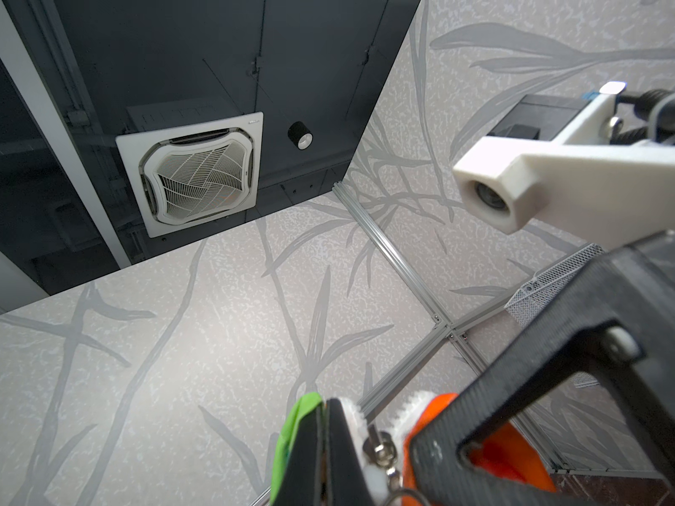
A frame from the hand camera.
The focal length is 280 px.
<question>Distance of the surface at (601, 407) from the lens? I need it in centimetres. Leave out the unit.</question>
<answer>64.1</answer>
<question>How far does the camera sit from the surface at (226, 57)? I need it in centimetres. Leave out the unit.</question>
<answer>244.7</answer>
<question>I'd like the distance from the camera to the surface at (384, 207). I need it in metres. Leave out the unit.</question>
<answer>0.910</answer>
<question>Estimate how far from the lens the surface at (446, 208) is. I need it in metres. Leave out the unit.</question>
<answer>0.755</answer>
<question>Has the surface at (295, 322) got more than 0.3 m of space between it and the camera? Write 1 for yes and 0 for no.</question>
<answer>1</answer>
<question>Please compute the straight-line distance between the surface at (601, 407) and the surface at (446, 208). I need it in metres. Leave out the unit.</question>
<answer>0.523</answer>
